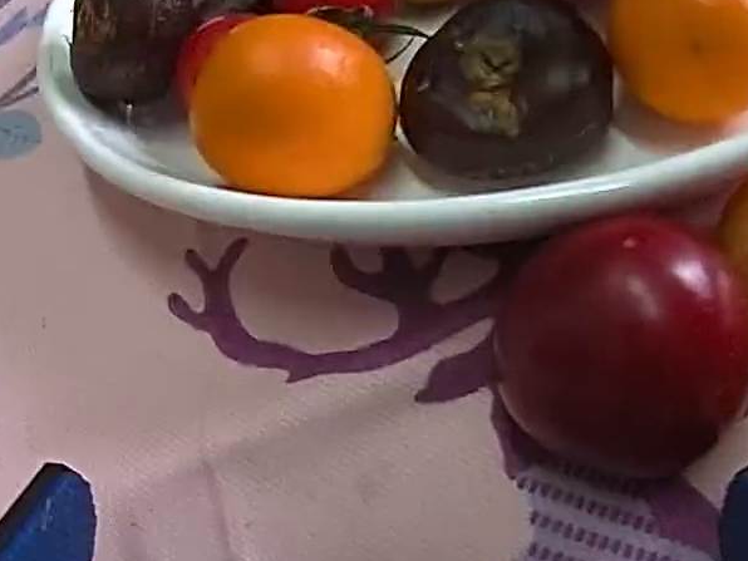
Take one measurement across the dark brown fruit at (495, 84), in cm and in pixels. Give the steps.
Physical size ≈ 4.1 cm
Edge pixels: (403, 84), (613, 84)
Size in the image = 613 − 403 = 210 px
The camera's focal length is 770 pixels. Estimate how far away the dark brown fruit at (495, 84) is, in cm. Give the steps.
Depth = focal length × physical size ÷ size in the image = 770 × 4.1 ÷ 210 = 15.0 cm
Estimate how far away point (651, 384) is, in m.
0.100
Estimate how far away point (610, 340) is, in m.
0.101
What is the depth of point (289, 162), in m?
0.139
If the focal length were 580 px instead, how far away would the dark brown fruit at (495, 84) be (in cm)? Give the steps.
Depth = focal length × physical size ÷ size in the image = 580 × 4.1 ÷ 210 = 11.3 cm
